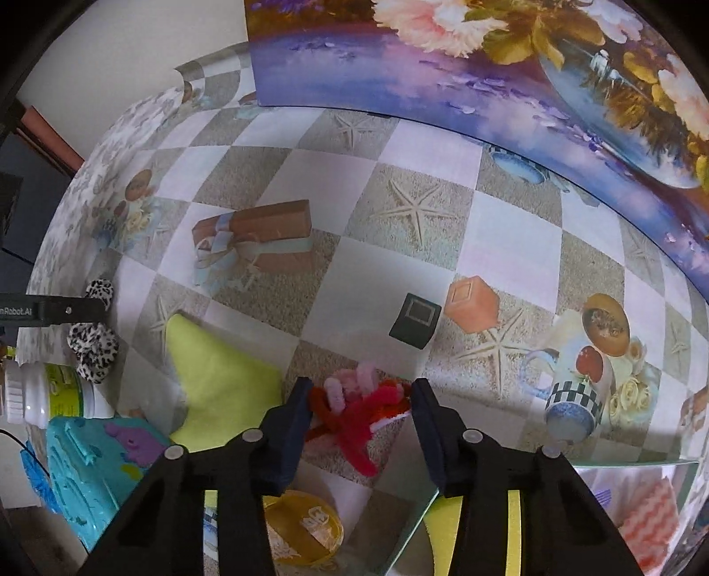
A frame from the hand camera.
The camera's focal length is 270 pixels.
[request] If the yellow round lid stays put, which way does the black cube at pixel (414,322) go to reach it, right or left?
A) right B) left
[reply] B)
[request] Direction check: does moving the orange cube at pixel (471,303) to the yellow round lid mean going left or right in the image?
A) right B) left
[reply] B)
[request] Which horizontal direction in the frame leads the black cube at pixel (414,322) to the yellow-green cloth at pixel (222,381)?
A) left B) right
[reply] A)
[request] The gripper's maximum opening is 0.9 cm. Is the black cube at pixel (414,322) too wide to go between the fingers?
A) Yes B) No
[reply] A)
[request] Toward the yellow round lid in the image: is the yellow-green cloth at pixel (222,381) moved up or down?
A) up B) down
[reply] B)
